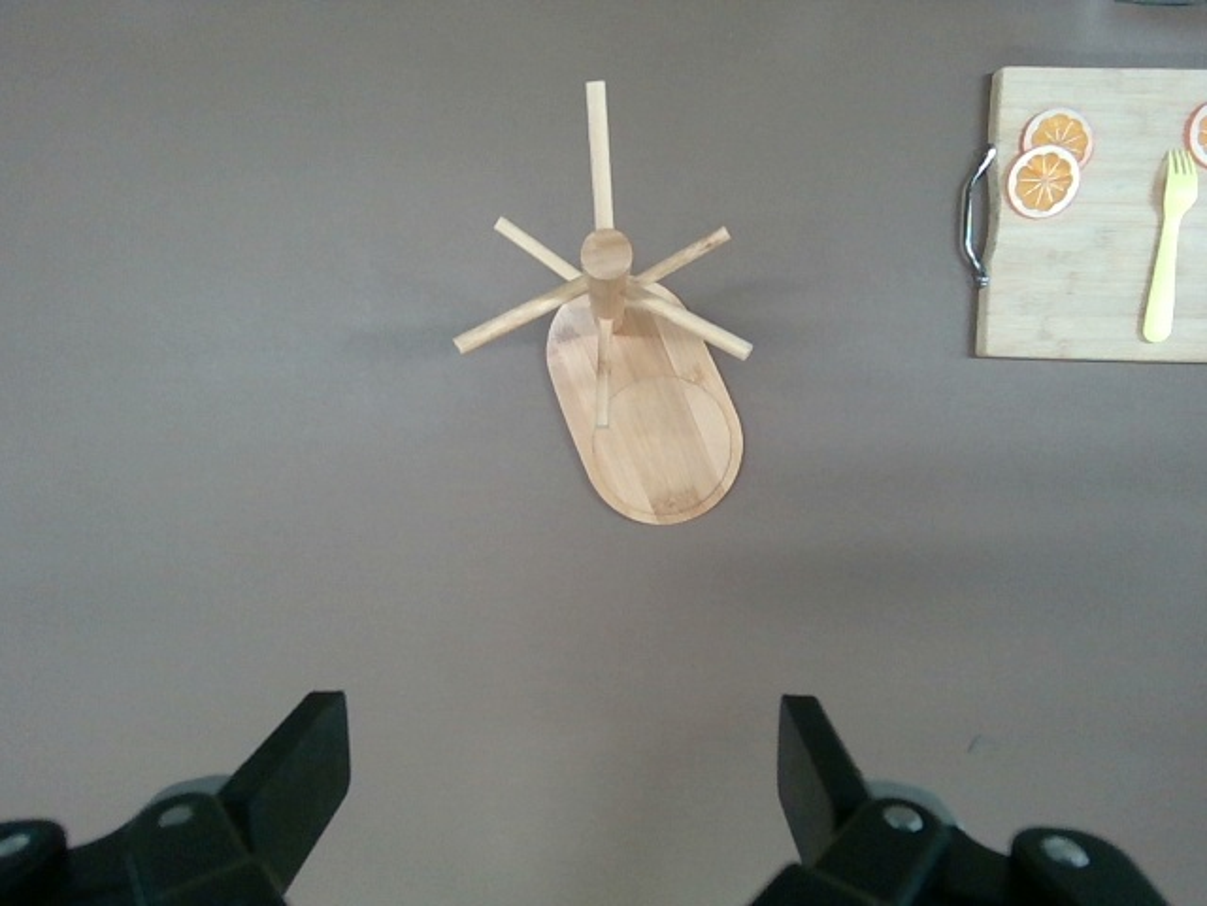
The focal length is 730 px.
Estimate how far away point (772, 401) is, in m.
0.64
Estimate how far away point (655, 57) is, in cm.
61.4
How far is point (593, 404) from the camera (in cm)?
62.6
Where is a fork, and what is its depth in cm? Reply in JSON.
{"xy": [1179, 168], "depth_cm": 60.4}
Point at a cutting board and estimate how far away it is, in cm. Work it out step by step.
Position in the image: (1066, 291)
Opposite edges: (1091, 360), (1097, 69)
Size in pixels = sqrt((1097 - 1091)^2 + (360 - 69)^2) = 291 px
Real size: about 23.9 cm
Depth = focal length * real size / size in pixels = 730 * 23.9 / 291 = 60.0 cm
